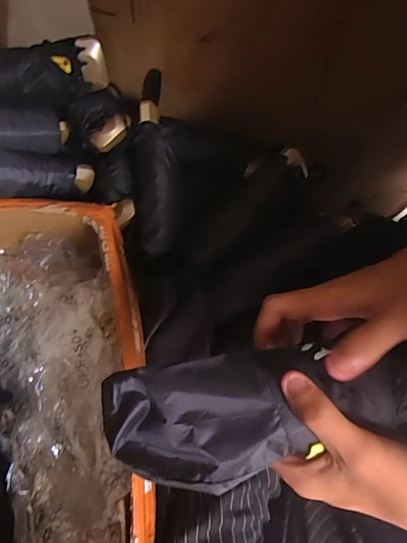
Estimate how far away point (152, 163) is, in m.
0.430
